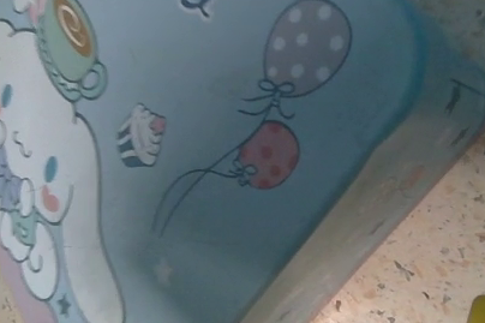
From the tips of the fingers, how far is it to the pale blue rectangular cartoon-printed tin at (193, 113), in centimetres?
4.2 centimeters
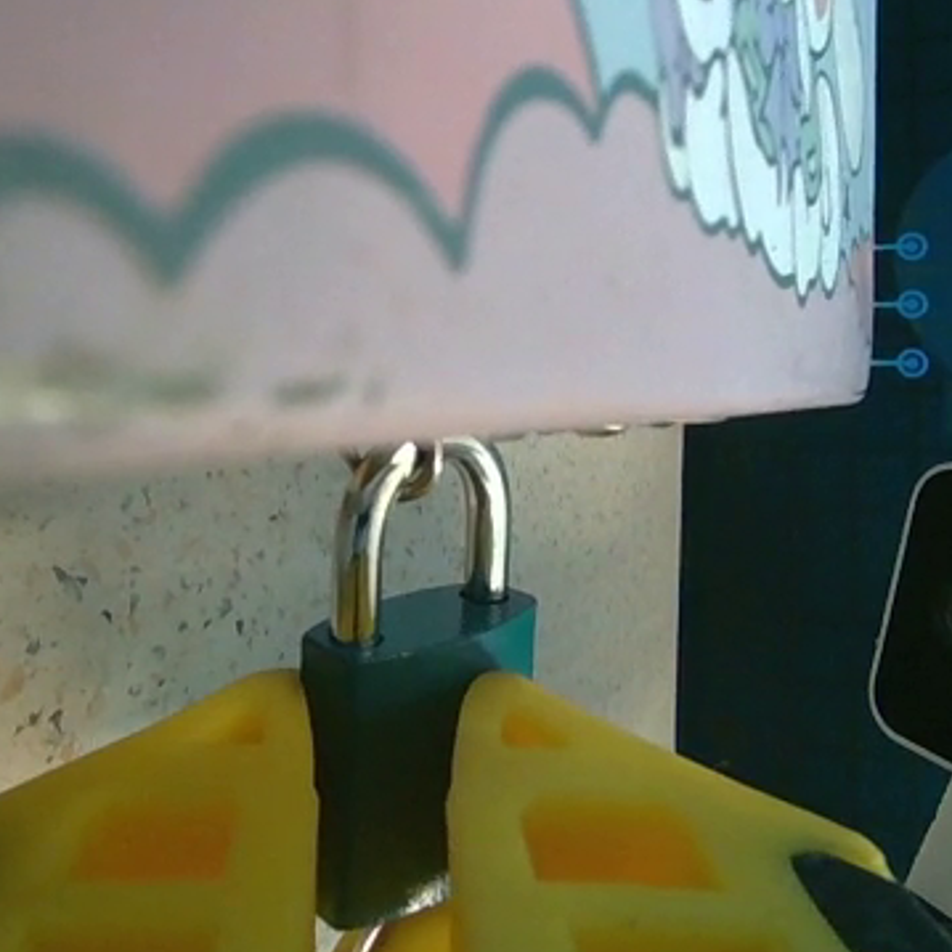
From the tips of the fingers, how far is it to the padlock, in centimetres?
1.3 centimeters
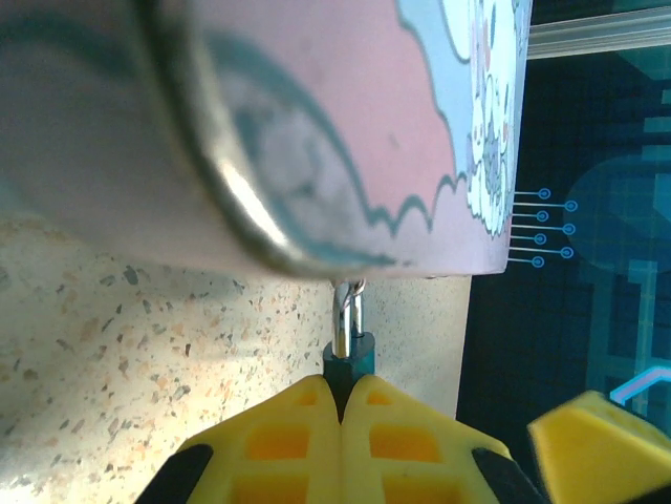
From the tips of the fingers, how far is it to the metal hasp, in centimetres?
1.2 centimeters
